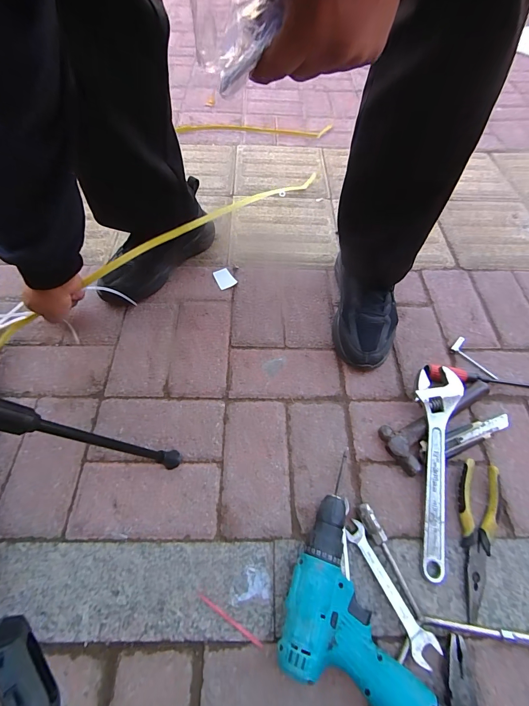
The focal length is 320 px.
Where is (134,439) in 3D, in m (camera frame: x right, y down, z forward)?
(-0.195, 0.129, 0.482)

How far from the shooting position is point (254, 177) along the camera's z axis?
0.847 meters

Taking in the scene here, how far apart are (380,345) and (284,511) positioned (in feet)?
0.980

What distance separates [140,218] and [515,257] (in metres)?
0.795

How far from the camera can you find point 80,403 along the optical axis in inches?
20.08

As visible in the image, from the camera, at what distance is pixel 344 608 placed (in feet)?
1.159

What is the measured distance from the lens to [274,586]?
39.7cm

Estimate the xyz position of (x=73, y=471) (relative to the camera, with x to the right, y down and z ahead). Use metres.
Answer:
(-0.270, 0.168, 0.456)

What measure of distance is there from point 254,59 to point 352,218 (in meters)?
0.297

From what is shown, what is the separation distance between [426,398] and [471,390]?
0.095m

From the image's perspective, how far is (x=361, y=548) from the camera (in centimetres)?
41.6

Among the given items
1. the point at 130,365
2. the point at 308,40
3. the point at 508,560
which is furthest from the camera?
the point at 130,365

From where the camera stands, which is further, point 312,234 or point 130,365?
point 312,234

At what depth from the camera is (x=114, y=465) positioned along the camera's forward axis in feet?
1.516

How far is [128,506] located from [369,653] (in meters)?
0.326

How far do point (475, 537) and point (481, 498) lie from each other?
0.056m

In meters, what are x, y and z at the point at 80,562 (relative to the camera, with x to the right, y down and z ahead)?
(-0.230, 0.263, 0.403)

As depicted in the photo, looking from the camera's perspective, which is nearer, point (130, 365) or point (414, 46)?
point (414, 46)

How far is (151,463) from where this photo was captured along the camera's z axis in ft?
1.530

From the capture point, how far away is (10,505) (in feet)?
1.415

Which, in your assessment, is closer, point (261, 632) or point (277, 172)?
point (261, 632)

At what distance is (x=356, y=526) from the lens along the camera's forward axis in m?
0.430

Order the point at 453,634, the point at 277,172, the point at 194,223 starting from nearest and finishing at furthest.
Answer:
the point at 453,634 < the point at 194,223 < the point at 277,172
